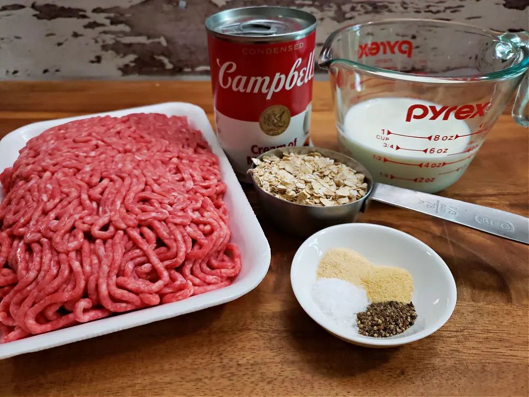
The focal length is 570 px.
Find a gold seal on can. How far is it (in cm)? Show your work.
Position in the image: (274, 120)
Edge pixels: (263, 132), (287, 107)
Apparent size = sqrt((287 - 263)^2 + (132 - 107)^2) = 35 px
Real size ≈ 2.1 cm
Distance = focal length * real size / apparent size = 570 * 2.1 / 35 = 34.2 cm
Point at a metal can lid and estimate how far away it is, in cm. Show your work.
Position in the image: (261, 24)
Edge pixels: (206, 25), (316, 24)
Apparent size = sqrt((316 - 206)^2 + (25 - 24)^2) = 110 px
Real size ≈ 6.7 cm
Distance = focal length * real size / apparent size = 570 * 6.7 / 110 = 34.7 cm
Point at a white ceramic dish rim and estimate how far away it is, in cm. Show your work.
Position in the image: (358, 337)
Edge pixels: (290, 277), (452, 312)
Apparent size = sqrt((452 - 290)^2 + (312 - 277)^2) = 166 px
Real size ≈ 7.9 cm
Distance = focal length * real size / apparent size = 570 * 7.9 / 166 = 27.1 cm
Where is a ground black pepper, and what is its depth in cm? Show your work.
Position in the image: (386, 318)
Edge pixels: (357, 324), (416, 313)
Apparent size = sqrt((416 - 357)^2 + (324 - 313)^2) = 60 px
Real size ≈ 3.0 cm
Distance = focal length * real size / apparent size = 570 * 3.0 / 60 = 28.5 cm
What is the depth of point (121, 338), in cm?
28.4
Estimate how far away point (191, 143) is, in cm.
37.5
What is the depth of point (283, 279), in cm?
31.7
